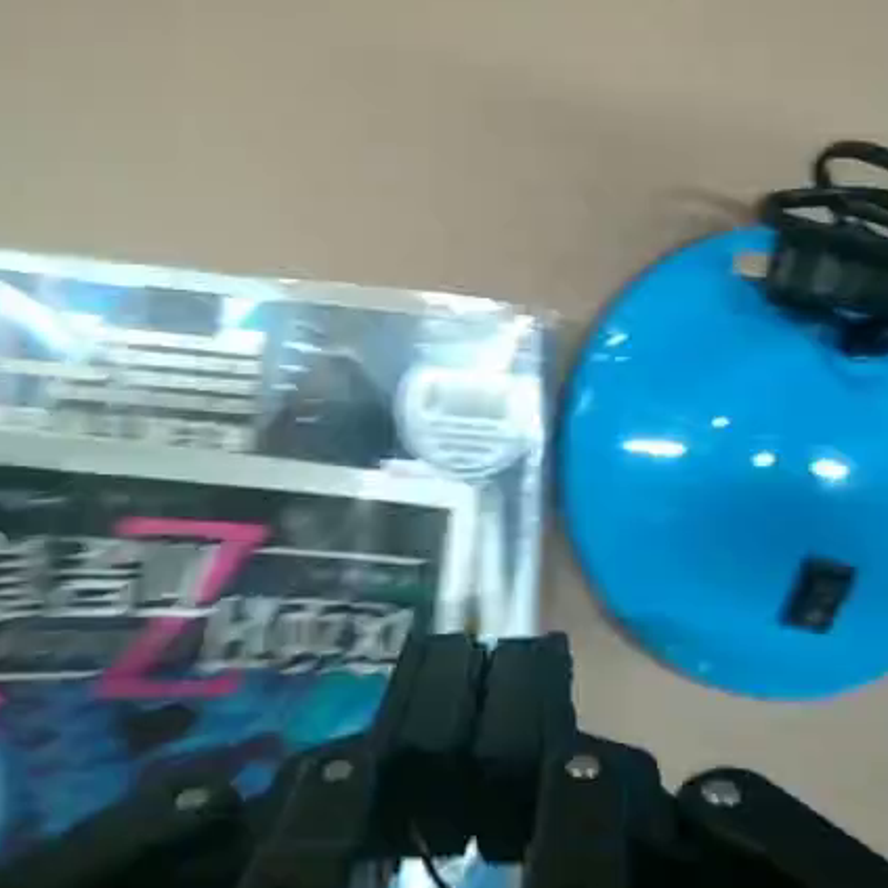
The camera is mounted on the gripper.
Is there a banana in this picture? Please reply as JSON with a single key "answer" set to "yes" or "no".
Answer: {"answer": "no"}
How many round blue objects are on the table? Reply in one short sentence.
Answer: There is one round blue object.
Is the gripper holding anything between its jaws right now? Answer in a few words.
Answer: Nothing that I can see
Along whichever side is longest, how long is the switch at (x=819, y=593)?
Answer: 2.1 cm
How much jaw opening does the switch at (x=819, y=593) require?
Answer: 1.4 cm
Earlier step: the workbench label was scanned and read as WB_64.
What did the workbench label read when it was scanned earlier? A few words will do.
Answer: WB_64
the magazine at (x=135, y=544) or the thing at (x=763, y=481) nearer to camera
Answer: the magazine
